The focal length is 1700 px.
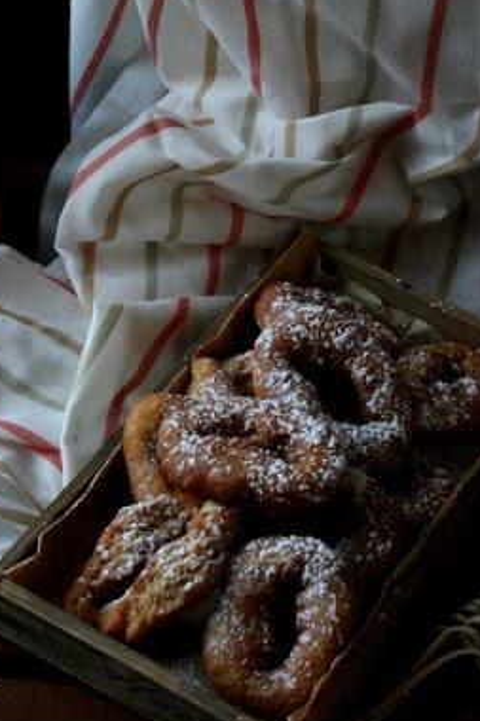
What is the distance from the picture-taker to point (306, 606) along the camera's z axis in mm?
756

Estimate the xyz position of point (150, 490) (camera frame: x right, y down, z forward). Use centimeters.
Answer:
(-4, 6, 81)

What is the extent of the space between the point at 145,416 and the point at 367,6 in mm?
273

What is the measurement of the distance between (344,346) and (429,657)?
162 millimetres

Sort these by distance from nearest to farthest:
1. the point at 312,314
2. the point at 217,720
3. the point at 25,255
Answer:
the point at 217,720, the point at 312,314, the point at 25,255

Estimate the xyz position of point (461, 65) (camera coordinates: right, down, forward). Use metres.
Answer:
(0.12, -0.17, 0.94)

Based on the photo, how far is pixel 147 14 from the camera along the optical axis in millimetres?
969

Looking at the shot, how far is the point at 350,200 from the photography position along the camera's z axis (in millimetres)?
962

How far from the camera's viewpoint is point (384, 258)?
101cm

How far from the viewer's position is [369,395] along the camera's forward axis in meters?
0.85

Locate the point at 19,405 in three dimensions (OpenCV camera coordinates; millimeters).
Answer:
(-121, 24, 937)

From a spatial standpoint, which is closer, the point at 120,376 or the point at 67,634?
the point at 67,634

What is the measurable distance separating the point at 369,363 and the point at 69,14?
46cm

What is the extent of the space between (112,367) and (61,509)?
127 mm

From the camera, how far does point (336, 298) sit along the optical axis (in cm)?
91

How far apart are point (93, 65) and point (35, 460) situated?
0.27 meters

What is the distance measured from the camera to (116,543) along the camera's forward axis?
0.78 metres

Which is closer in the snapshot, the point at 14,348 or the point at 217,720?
the point at 217,720

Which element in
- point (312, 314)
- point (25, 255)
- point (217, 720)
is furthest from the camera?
point (25, 255)

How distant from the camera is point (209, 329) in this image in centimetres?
92

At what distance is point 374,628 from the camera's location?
0.76 metres

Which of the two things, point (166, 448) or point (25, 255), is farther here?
point (25, 255)

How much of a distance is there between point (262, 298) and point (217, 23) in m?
0.17
